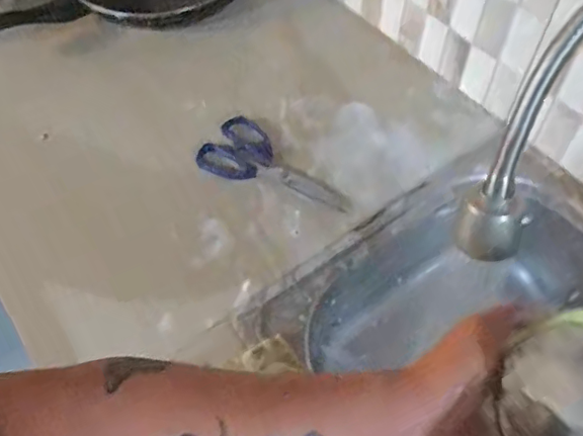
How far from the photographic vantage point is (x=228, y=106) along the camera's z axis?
2.375ft

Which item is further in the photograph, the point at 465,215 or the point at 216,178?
the point at 216,178

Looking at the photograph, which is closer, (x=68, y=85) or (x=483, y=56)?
(x=483, y=56)

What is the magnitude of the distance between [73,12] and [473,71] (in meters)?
0.553

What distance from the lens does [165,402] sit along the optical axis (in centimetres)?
34.0

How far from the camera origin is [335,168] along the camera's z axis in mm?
686

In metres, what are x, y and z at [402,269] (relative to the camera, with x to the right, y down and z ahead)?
(0.138, 0.064, 0.722)

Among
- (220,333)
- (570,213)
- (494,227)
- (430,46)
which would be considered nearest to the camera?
(494,227)

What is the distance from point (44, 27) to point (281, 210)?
46.8cm

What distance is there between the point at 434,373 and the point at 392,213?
0.299m

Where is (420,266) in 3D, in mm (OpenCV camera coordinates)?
(166, 63, 745)

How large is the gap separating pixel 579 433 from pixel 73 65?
0.816 meters

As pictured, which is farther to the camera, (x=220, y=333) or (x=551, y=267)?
(x=551, y=267)

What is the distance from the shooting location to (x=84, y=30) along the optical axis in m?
0.823

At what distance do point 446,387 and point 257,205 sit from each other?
0.341m

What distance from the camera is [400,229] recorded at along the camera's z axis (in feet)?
2.180

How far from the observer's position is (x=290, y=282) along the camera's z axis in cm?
61.2

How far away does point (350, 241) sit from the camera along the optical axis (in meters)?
0.634

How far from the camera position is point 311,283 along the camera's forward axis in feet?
2.009

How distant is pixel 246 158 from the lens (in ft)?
2.268

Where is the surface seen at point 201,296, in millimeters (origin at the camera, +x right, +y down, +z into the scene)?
(-95, 84, 607)

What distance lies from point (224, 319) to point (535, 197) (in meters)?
0.386

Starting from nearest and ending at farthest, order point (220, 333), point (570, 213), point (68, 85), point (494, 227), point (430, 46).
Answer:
point (494, 227)
point (220, 333)
point (570, 213)
point (430, 46)
point (68, 85)
